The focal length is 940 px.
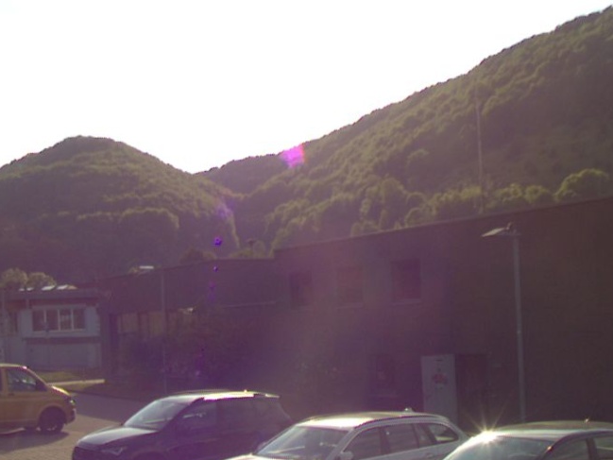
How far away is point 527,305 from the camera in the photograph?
25.0 meters

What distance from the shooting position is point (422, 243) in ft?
91.5

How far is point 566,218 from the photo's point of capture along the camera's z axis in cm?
2416

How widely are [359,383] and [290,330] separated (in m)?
3.82

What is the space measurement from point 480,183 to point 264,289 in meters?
10.5

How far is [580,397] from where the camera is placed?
23.7 metres

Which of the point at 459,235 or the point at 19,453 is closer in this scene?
the point at 19,453

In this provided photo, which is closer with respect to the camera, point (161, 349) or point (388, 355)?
point (388, 355)

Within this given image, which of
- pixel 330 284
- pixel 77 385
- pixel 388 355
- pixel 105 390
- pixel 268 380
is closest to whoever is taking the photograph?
pixel 388 355

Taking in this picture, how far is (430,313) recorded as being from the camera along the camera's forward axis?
2755cm

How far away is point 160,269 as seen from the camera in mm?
35026

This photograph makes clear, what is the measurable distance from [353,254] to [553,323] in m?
7.69

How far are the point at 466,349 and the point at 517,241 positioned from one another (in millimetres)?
5263

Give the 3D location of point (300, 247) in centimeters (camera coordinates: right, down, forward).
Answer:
(-24, 58, 3237)

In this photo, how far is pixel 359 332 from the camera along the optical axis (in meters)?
30.0

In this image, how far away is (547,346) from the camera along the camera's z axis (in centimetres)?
2445

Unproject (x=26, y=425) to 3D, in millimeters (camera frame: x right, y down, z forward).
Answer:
(-7488, 5062, 24248)

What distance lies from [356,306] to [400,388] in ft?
23.4

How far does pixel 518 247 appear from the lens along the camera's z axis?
2231 cm

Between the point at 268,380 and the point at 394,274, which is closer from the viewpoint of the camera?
the point at 394,274

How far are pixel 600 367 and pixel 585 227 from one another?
330 centimetres

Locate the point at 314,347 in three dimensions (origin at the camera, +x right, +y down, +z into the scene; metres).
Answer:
(0.21, 3.84, 31.73)

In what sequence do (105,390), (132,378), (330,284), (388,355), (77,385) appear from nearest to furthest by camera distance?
(388,355)
(330,284)
(132,378)
(105,390)
(77,385)
